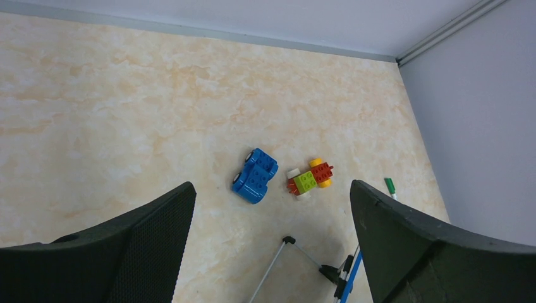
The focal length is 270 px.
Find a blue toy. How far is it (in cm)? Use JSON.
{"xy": [250, 181], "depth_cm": 46.6}
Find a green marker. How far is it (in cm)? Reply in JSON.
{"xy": [389, 184], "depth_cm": 68.0}
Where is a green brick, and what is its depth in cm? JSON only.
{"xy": [306, 183], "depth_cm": 51.0}
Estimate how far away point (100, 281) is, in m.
0.067
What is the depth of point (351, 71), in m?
0.743
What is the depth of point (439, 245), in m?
0.071
